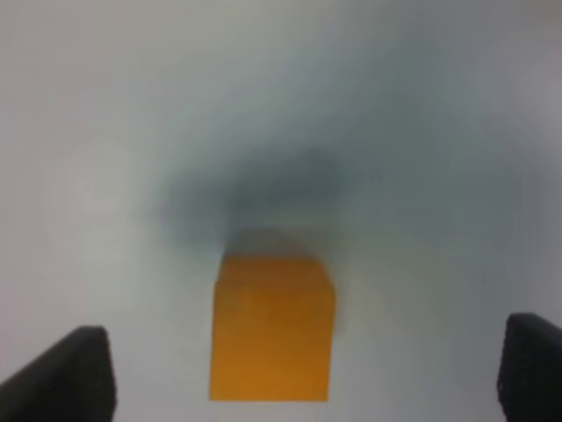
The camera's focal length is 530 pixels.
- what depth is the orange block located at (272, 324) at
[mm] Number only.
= 170
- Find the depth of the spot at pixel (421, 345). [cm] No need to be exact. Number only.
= 22
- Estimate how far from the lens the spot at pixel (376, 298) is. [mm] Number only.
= 212
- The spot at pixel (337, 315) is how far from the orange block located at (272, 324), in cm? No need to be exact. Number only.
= 5
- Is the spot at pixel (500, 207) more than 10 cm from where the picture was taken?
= Yes.
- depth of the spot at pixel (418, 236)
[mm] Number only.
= 209
